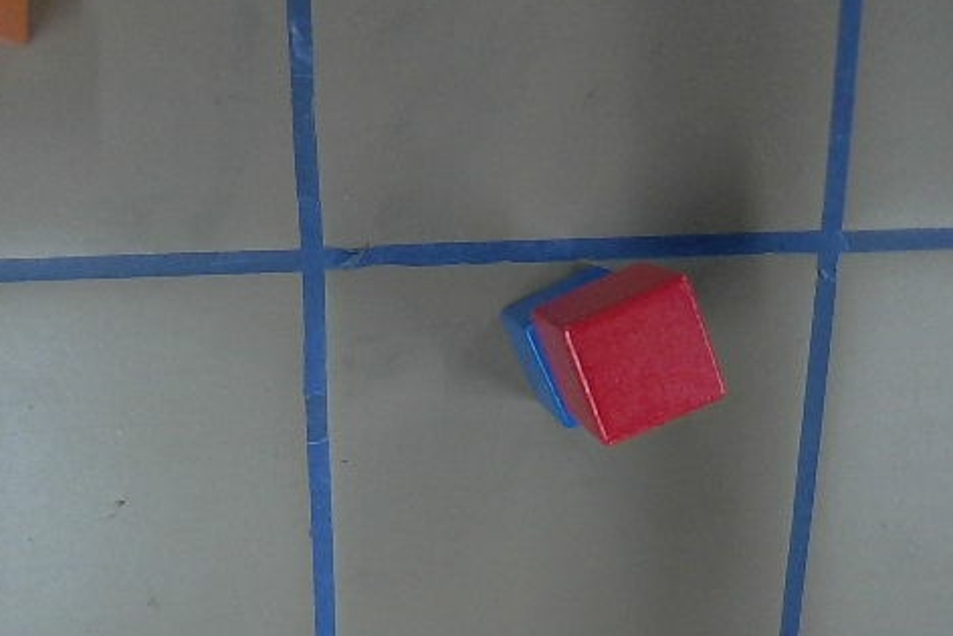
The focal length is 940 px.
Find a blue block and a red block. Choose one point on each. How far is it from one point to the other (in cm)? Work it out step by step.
Blue block: pixel (515, 318), depth ≈ 40.5 cm
Red block: pixel (624, 338), depth ≈ 33.7 cm
Offset in the image plane ≈ 3.2 cm
Depth offset = 40.5 - 33.7 = 6.8 cm
Straight-line distance = sqrt(offset in the image plane^2 + depth offset^2) = sqrt(3.2^2 + 6.8^2) = 7.5 cm
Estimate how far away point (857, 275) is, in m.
0.434
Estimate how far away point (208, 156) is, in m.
0.402
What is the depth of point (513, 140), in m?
0.409
